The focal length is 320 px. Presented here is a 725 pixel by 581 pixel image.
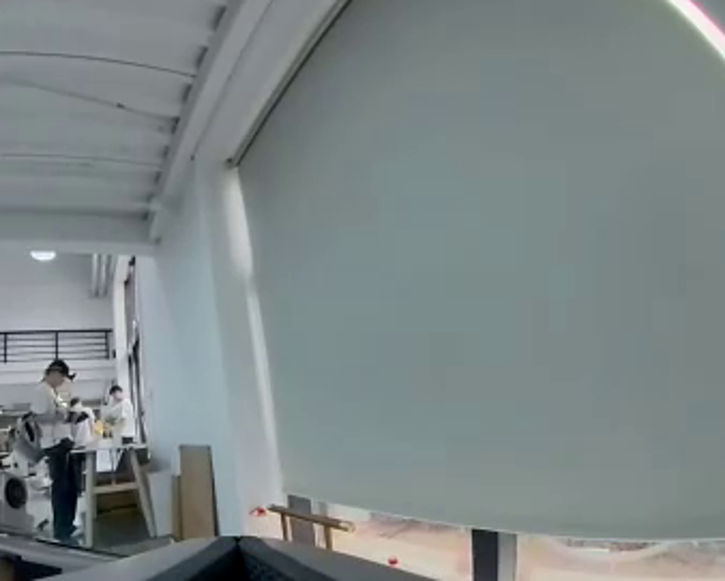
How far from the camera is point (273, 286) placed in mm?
1417

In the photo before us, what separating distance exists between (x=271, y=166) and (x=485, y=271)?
113.1cm

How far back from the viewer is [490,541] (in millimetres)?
676

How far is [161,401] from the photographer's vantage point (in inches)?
79.16

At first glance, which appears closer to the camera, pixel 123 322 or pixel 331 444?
pixel 331 444

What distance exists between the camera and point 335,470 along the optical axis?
40.52 inches

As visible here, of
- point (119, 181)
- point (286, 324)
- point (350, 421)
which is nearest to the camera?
point (350, 421)

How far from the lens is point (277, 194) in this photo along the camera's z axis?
145.2cm

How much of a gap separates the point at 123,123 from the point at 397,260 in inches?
71.98

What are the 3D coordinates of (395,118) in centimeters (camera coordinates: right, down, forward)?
(12.1, -51.9, 102.1)

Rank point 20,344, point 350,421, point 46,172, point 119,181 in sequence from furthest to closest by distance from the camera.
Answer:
point 20,344, point 119,181, point 46,172, point 350,421

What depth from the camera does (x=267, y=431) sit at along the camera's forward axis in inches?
51.84

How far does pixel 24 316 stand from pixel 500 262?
4745mm

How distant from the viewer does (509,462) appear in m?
0.679

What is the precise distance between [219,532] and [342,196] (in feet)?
5.351

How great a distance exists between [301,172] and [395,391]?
93.5 cm

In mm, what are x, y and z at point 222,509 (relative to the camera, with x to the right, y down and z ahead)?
(-624, 1055, 1229)

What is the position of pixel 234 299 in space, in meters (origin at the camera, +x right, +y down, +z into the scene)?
(-0.598, 0.025, 1.486)

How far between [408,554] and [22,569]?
127.5cm

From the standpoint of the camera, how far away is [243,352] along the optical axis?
1403 millimetres

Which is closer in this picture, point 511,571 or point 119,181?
point 511,571

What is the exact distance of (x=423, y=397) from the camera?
2.819ft

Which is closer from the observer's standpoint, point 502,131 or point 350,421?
point 502,131
